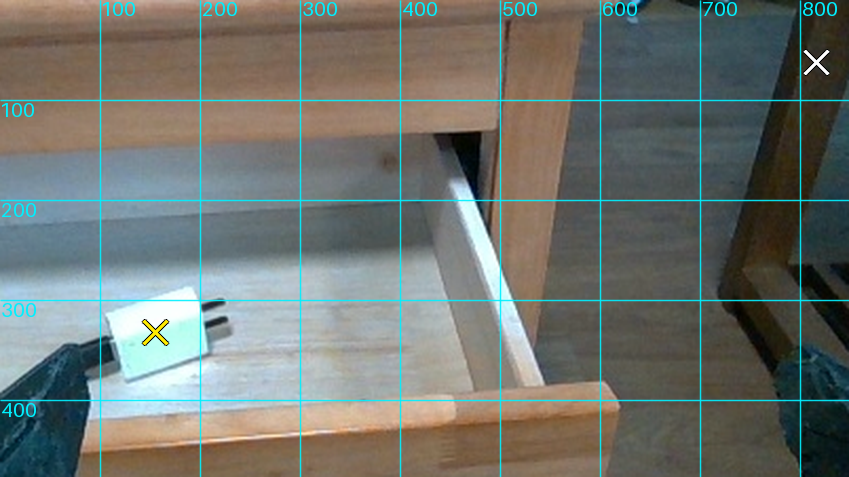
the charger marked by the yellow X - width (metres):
0.04
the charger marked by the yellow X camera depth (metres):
0.44
